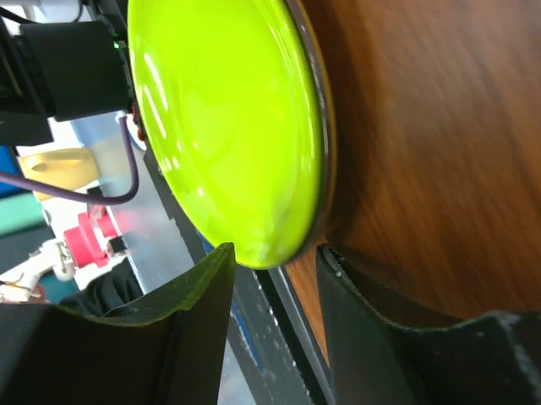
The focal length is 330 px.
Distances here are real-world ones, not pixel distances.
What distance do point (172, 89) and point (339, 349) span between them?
16.1cm

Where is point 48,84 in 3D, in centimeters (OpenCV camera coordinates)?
(-14.4, -7.7, 20.6)

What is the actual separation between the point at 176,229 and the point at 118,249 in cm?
37.4

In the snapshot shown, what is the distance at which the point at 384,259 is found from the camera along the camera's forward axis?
0.420ft

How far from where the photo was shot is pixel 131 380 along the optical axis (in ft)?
0.163

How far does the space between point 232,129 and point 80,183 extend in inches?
20.07

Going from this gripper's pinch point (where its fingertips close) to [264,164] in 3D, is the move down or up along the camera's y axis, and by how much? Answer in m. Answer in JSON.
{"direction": "up", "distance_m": 0.038}

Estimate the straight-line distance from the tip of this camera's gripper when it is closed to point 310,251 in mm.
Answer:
25

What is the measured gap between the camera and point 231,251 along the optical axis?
134mm

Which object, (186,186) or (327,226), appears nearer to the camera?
(327,226)

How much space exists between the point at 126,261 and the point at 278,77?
82.3 cm

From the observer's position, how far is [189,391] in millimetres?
74

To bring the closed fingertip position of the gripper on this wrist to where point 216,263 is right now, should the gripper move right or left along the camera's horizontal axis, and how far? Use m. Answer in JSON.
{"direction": "left", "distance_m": 0.019}

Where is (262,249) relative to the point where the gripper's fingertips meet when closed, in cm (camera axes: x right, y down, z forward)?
(-0.6, 0.2, 0.9)

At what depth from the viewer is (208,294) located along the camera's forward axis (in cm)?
9.1

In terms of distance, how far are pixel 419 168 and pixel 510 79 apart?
0.033 m

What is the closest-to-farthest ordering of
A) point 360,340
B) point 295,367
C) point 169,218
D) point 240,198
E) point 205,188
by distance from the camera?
point 360,340
point 240,198
point 205,188
point 295,367
point 169,218

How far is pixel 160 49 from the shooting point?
0.567ft

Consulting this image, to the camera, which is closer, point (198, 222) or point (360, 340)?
point (360, 340)

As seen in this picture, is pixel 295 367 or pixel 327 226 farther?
pixel 295 367

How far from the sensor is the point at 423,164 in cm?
10.1

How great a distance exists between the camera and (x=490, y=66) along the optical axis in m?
0.078

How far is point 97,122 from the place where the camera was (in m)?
0.460

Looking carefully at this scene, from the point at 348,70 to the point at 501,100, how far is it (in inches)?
1.88

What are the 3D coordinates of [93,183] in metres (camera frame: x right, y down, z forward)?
(-0.346, -0.046, 0.621)

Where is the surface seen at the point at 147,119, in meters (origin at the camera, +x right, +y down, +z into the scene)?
(-0.081, -0.055, 0.207)

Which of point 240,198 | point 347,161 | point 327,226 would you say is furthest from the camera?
point 240,198
